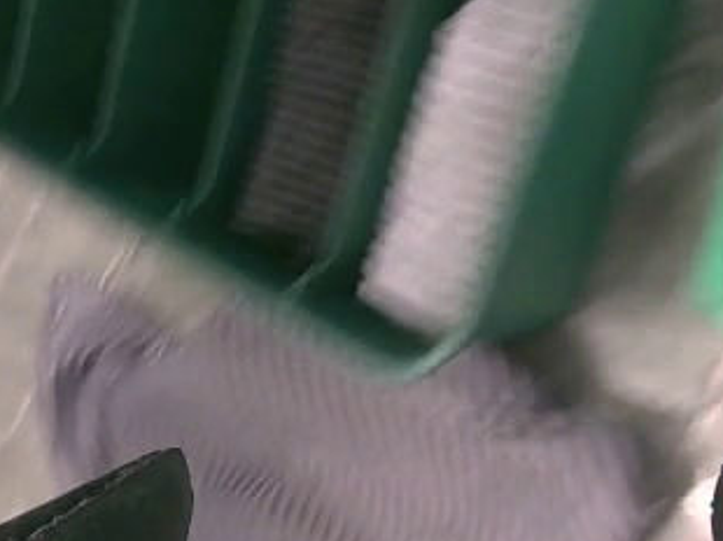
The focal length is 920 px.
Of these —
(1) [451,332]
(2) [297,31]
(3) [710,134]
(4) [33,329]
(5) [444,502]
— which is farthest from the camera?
(4) [33,329]

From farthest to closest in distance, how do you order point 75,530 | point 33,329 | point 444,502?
1. point 33,329
2. point 444,502
3. point 75,530

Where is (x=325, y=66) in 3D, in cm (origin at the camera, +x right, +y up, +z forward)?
(-1.0, 6.3, 29.7)

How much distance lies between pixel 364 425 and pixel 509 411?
0.301 feet

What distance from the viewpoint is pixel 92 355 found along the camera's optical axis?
0.452m

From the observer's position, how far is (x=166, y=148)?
1.215ft

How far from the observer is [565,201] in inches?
10.12

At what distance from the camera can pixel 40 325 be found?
50.2 centimetres

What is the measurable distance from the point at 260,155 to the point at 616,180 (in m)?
0.116

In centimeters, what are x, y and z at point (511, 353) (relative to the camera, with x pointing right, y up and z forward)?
(5.3, -2.9, 32.0)

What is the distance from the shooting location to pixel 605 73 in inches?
9.61

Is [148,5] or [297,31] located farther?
[148,5]

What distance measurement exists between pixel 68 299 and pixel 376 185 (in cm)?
25.6

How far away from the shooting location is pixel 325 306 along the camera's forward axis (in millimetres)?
278

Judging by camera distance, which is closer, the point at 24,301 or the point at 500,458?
the point at 500,458

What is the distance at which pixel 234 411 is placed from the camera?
40.8cm

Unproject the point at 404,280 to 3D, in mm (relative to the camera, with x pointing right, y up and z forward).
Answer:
(13, -3, 273)

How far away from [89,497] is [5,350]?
1.422 ft

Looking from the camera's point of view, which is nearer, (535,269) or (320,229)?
(535,269)

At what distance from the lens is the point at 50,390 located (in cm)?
47.6

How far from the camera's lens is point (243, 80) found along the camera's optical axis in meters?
0.311

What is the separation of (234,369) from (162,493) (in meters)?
0.261

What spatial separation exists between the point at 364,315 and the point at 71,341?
24.7cm
